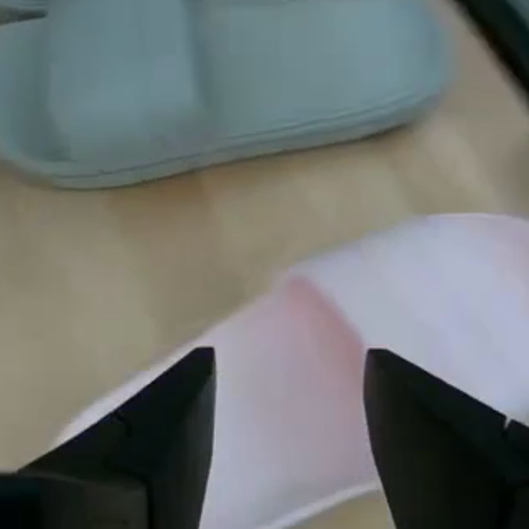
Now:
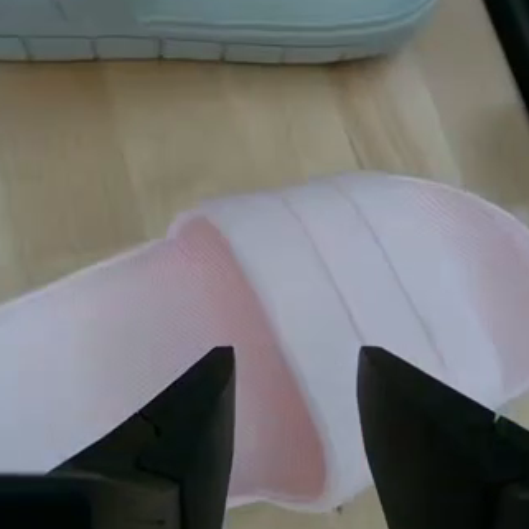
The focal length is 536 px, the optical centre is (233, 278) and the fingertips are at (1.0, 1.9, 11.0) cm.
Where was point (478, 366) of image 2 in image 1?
out of view
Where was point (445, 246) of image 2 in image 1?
[495, 265]
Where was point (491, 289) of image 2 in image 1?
out of view
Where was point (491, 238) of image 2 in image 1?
out of view
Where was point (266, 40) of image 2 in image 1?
[316, 131]
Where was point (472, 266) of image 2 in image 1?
[521, 277]
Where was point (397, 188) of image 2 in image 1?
[443, 226]
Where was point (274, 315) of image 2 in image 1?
[366, 340]
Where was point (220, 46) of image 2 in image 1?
[281, 142]
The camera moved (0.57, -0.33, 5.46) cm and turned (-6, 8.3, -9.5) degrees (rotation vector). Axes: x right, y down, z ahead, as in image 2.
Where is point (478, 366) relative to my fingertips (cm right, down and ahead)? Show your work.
Same point in image 1: out of view, so can't triangulate
Depth by eye ≈ 16.0 cm
Right of the camera = (x - centre x) * depth / focal length = (478 - 233) * 16.0 / 536 = 7.3 cm
Down from the camera = (y - centre y) * depth / focal length = (366 - 278) * 16.0 / 536 = 2.6 cm
From the fingertips = (right, down, depth) - fingertips = (7.3, 2.6, 16.0) - (1.0, 1.9, 11.0) = (6.3, 0.7, 5.0) cm
Between the fingers? no
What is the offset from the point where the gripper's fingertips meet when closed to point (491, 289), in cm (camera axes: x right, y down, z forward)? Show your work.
Same point in image 1: out of view, so can't triangulate
Depth by eye ≈ 19.1 cm
Right of the camera = (x - centre x) * depth / focal length = (491 - 233) * 19.1 / 536 = 9.2 cm
Down from the camera = (y - centre y) * depth / focal length = (289 - 278) * 19.1 / 536 = 0.4 cm
From the fingertips = (right, down, depth) - fingertips = (9.2, 0.4, 19.1) - (1.0, 1.9, 11.0) = (8.2, -1.5, 8.1) cm
Between the fingers? no
